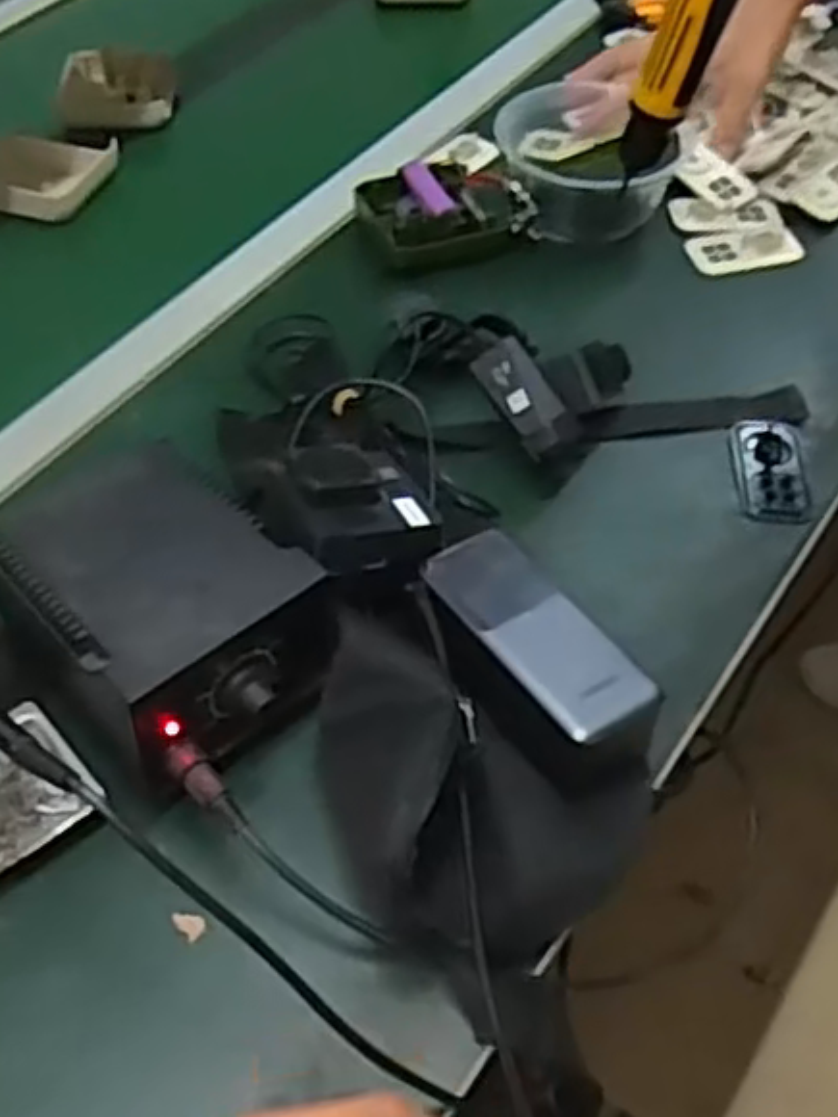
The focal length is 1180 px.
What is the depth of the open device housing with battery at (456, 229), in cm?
85.2
